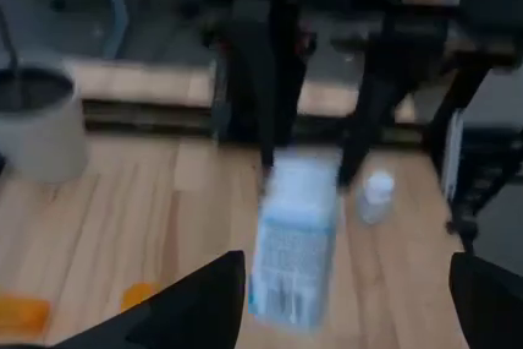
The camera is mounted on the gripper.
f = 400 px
**How much do the fingers need to go left or right to get in line with the white bottle at column 296, row 229 in inches?**
left by 0.8 inches

**How much further along its pointing direction must the tool tip go to reach the level of the white bottle at column 296, row 229 in inches?**
3.1 inches

